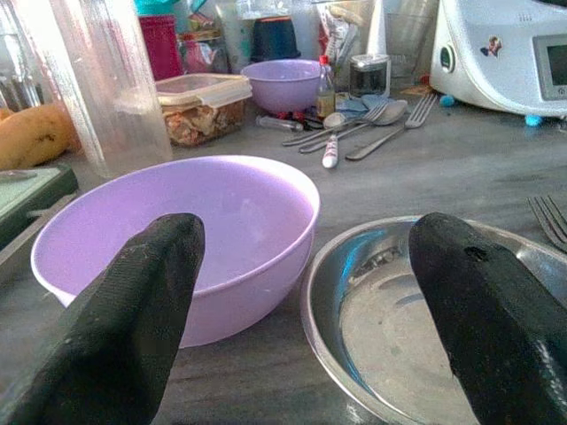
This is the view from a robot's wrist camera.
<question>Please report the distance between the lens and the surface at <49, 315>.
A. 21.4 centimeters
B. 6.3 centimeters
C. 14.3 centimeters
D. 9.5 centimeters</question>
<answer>A.</answer>
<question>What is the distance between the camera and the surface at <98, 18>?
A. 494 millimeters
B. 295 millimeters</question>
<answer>B.</answer>
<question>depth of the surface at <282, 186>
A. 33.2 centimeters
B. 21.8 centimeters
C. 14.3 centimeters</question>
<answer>B.</answer>
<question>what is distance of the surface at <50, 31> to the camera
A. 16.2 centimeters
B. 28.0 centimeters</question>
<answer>B.</answer>
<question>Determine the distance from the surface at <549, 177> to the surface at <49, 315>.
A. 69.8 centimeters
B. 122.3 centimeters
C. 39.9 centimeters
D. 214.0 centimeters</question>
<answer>C.</answer>
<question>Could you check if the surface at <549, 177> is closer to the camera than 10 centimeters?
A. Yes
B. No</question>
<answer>B.</answer>
